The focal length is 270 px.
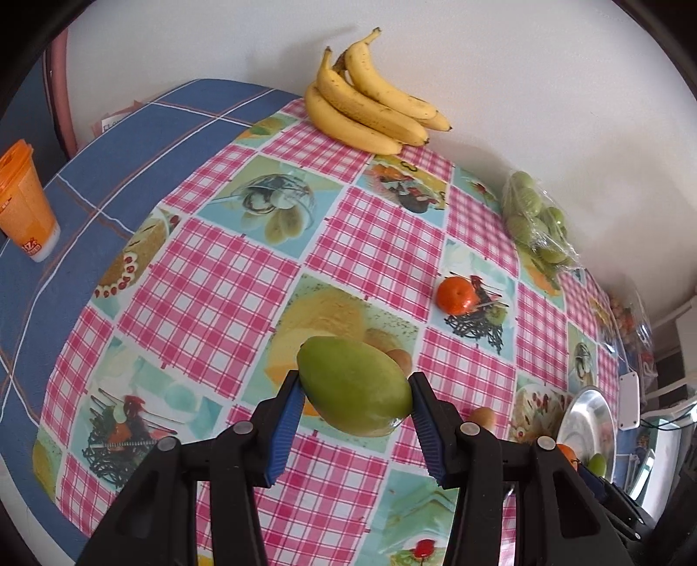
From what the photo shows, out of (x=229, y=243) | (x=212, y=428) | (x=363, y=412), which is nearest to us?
(x=363, y=412)

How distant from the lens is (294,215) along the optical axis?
0.819 ft

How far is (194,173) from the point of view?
237 millimetres

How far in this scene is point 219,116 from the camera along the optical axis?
29.3 centimetres

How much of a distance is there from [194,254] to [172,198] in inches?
3.34

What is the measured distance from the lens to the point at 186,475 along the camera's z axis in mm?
56

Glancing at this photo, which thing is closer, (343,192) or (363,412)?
(363,412)

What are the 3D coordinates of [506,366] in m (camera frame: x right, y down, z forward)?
(0.166, 0.065, 0.250)

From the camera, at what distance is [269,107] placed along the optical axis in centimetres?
33.0

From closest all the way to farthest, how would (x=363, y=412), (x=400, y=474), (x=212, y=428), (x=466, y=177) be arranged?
(x=363, y=412)
(x=212, y=428)
(x=400, y=474)
(x=466, y=177)

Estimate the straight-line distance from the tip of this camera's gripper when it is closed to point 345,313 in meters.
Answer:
0.10

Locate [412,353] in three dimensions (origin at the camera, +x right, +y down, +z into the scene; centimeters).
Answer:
(5.1, 4.1, 22.6)

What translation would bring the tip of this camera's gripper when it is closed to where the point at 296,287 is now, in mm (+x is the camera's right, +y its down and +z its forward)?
(-47, -51, 88)

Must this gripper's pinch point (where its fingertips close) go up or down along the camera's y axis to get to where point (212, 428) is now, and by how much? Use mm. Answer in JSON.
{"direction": "down", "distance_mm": 51}

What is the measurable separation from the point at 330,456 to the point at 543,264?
42.6 centimetres

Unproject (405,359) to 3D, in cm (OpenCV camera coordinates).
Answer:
(3.9, 4.0, 19.6)

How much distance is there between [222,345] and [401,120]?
33.5 centimetres

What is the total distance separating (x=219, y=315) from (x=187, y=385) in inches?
2.40

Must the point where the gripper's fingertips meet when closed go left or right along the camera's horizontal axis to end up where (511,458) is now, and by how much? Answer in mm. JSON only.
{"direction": "right", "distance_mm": 48}

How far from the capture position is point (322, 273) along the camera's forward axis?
0.756 ft

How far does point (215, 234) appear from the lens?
0.706ft

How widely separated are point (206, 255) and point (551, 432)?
42.3 centimetres

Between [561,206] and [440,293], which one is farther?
[561,206]

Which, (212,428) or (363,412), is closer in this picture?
(363,412)

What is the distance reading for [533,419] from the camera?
23.5cm

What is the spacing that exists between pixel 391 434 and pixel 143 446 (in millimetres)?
192

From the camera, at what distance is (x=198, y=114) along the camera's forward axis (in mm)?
287
